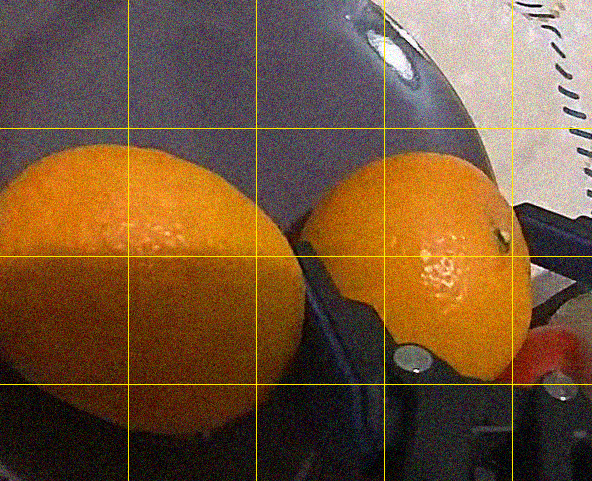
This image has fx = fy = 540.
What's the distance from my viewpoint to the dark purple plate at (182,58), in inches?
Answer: 6.4
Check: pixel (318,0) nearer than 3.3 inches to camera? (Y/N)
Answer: N
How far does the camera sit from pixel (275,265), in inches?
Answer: 3.7
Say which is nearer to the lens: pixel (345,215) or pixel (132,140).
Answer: pixel (345,215)
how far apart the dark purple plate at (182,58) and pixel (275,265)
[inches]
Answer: 3.9
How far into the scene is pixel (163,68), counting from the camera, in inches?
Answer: 6.2
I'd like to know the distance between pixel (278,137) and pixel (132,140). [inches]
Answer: 1.8
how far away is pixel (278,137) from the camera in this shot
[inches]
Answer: 6.6
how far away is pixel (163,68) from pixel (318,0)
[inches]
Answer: 2.7
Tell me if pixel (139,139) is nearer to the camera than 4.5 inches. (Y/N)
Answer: N
